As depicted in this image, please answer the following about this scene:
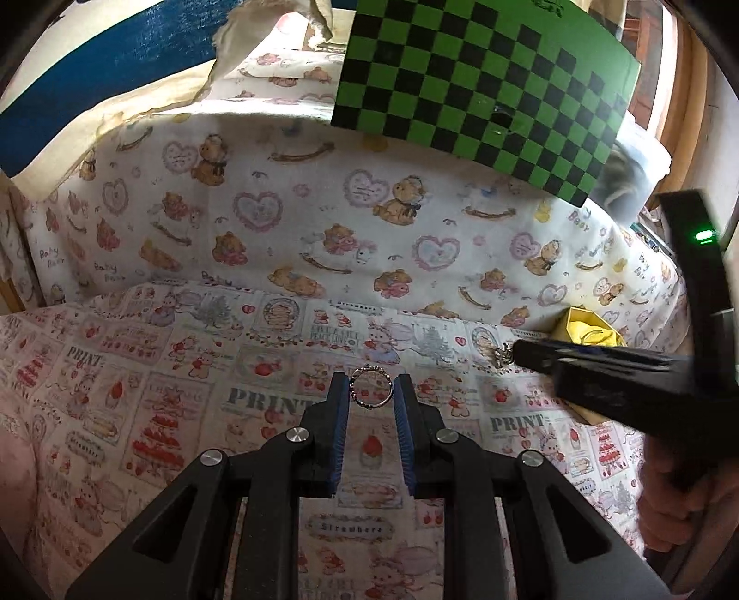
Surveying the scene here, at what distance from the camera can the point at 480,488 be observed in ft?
0.18

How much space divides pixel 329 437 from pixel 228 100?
0.25m

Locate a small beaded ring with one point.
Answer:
[372,387]

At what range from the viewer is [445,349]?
21.7 centimetres

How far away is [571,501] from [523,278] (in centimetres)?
20.4

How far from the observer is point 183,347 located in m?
0.16

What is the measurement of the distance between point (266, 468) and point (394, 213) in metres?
0.16

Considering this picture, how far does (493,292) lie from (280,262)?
0.585ft

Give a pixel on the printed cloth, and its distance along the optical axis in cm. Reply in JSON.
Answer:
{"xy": [185, 369], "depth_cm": 15.2}

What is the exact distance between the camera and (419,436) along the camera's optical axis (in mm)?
79

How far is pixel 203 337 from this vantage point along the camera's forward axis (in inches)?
6.86

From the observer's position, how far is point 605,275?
0.21 m

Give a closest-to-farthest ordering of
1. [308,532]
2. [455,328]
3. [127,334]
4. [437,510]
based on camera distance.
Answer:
[308,532] < [437,510] < [127,334] < [455,328]

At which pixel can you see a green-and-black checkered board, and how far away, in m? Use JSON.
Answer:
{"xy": [485, 83], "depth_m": 0.099}

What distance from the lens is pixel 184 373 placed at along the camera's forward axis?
0.493 ft

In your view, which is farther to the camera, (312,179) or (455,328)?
(455,328)

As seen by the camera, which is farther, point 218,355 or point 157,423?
point 218,355

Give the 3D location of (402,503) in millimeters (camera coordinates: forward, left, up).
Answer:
(127, -19, -106)

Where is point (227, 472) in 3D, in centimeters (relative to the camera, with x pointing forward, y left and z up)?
(6.1, 3.9, -4.5)

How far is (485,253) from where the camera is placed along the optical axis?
20.2 centimetres
